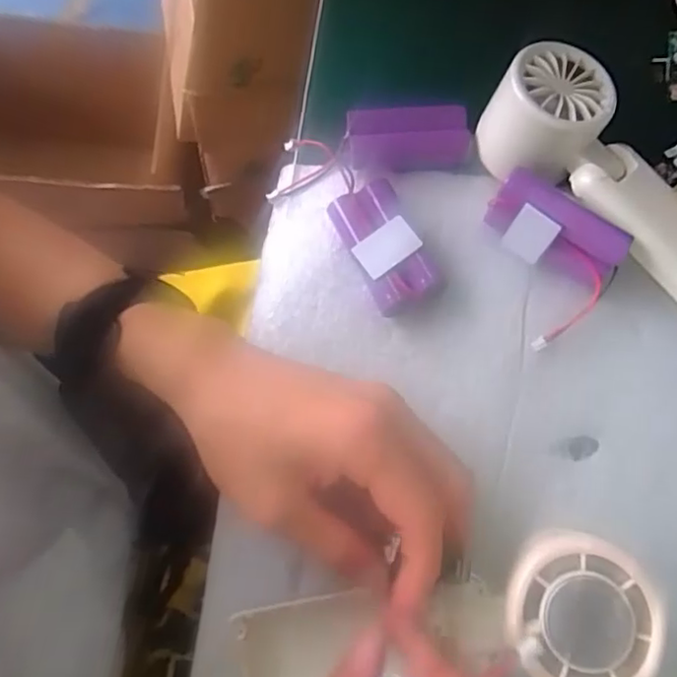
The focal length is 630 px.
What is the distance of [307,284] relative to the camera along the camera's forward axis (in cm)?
32.3

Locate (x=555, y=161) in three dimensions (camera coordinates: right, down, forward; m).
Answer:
(0.109, -0.089, 0.301)

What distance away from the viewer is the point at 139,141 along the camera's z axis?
1.019 meters

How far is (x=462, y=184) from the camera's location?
32.9cm

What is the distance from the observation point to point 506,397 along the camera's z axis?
299 mm

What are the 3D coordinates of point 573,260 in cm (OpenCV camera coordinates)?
(11.4, -3.8, 29.4)

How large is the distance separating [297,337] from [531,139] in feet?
0.496

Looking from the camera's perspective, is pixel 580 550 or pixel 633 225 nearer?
pixel 580 550

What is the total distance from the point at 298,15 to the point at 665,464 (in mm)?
492

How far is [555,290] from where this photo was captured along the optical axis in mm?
301

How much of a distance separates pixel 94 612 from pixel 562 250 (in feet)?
0.922

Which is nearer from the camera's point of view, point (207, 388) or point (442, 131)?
point (207, 388)

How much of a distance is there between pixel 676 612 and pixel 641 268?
0.155 metres

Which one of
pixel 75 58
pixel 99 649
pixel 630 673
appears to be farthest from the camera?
pixel 75 58

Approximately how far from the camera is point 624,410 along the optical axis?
0.293 metres

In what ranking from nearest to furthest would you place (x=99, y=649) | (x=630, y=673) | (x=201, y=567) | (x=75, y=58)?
(x=630, y=673), (x=99, y=649), (x=201, y=567), (x=75, y=58)

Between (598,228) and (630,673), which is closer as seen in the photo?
(630,673)

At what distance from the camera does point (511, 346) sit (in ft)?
0.987

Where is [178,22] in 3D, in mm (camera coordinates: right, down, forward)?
(-168, -336, 658)

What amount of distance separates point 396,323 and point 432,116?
0.117 metres

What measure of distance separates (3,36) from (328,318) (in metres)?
0.832

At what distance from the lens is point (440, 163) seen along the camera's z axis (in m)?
0.334

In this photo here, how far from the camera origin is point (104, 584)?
322 mm
